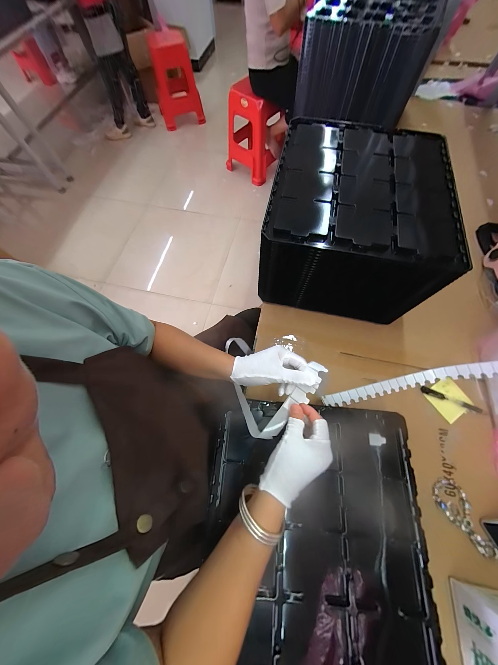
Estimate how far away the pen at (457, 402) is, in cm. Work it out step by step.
Edges: (420, 388), (483, 413)
Physical size across the view ~ 15.0 cm
Apparent size = sqrt((483 - 420)**2 + (413 - 388)**2) = 68 px
Focal length ~ 210 px
Depth = focal length * physical size / apparent size = 210 * 15.0 / 68 = 46.3 cm
